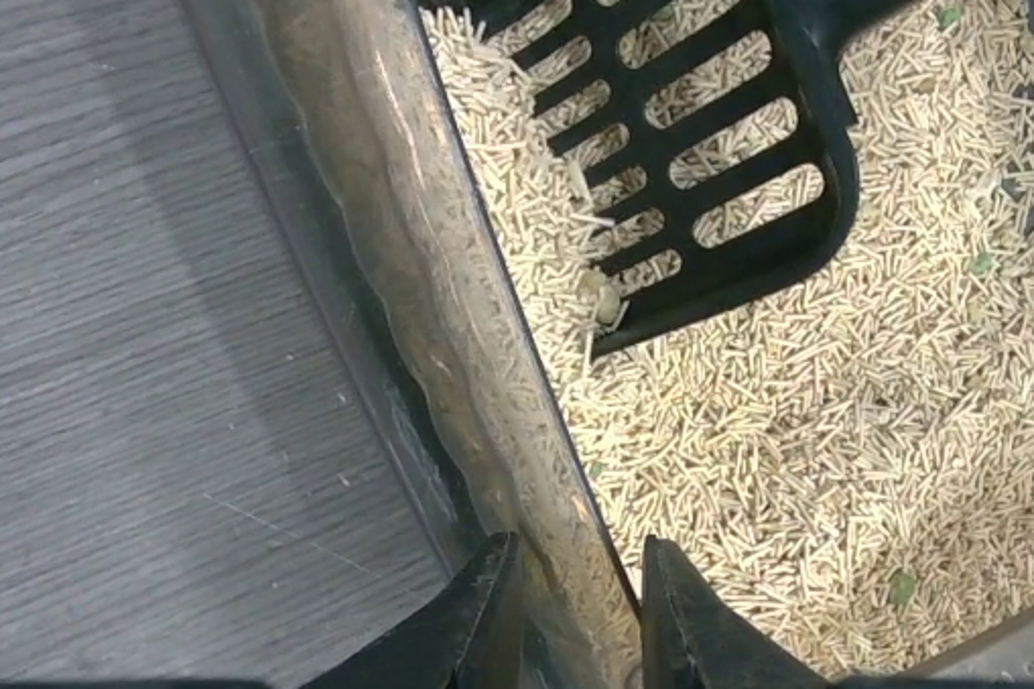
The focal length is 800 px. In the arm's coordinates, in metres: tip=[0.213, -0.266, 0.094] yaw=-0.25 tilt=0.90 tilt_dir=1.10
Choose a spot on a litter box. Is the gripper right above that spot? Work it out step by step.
Litter box: at (317, 55)
Where the gripper would land: (575, 551)
Offset right in the picture ≈ -0.046 m
Offset up in the picture ≈ 0.084 m
Picture right, in the arm's axes = (cos(yaw), sin(yaw)) = (cos(-0.25), sin(-0.25)) = (0.969, -0.247)
Picture up, in the arm's axes = (-sin(yaw), cos(yaw)) = (0.247, 0.969)
Move = offset right * picture right + offset up * picture up = -0.046 * (0.969, -0.247) + 0.084 * (0.247, 0.969) = (-0.024, 0.093) m
Target = tip + move = (0.213, -0.266) + (-0.024, 0.093) = (0.189, -0.173) m
Distance to move = sqrt((-0.024)^2 + 0.093^2) = 0.096 m
Lined up (within 0.02 m)? 0.096 >= 0.02, so no
